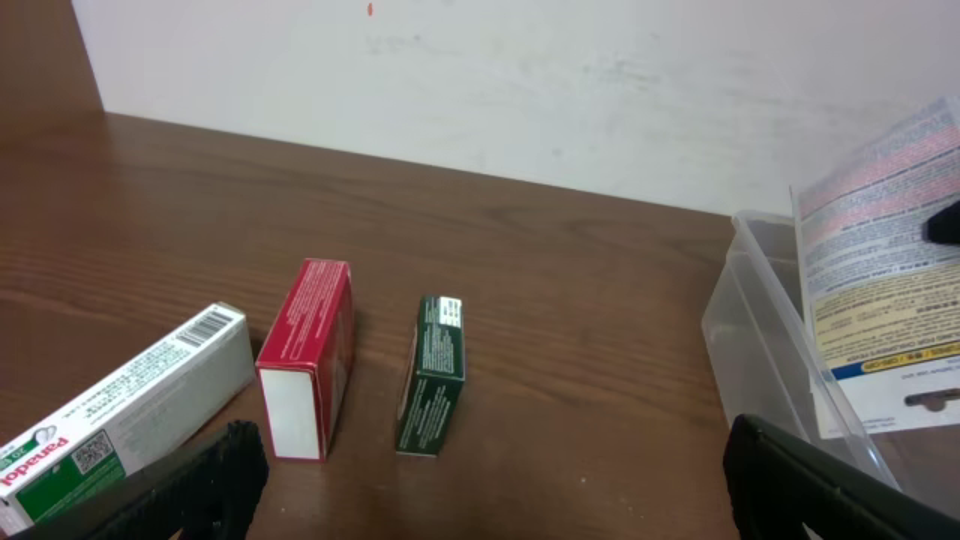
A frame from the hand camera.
<question>If this image were projected onto a see-through screen, is the white box seen at 128,420 on the right or left for viewers behind the screen?</question>
<answer>right</answer>
<question>When adding a border on one side to centre the white box seen at 128,420, which side is left without a border, left or right?</question>
<answer>right</answer>
<question>Laying a cloth over one half of the frame, right or left, which half leaves the part of the container seen at 771,372 covered?</question>
<answer>right</answer>
